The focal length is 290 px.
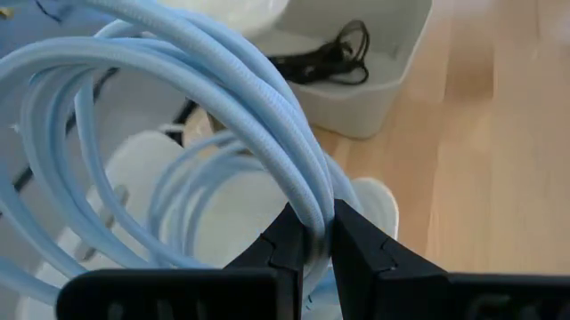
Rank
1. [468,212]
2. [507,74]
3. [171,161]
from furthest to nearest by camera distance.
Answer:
[507,74] > [171,161] > [468,212]

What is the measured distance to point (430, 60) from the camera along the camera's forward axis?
334mm

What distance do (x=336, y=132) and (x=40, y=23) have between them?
2449 mm

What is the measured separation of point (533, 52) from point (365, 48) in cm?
19.0

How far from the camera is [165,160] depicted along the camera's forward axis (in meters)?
0.278

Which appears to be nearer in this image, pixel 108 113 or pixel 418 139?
pixel 418 139

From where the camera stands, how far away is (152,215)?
249mm

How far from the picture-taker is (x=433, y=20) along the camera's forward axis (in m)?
0.367

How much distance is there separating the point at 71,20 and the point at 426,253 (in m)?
2.434

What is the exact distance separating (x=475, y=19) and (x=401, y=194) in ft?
0.885

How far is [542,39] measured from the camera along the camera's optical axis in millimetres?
333

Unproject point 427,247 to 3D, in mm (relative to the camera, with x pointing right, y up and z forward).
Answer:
(114, -69, 234)

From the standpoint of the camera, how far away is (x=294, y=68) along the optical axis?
0.325 meters

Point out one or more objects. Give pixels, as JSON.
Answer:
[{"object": "coiled light-blue USB cable", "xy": [223, 84]}]

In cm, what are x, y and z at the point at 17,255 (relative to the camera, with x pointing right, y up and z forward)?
(-24.6, -8.4, 26.0)

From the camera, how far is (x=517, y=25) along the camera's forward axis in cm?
34.8

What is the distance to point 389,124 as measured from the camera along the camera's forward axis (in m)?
0.296

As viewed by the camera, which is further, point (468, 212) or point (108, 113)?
point (108, 113)
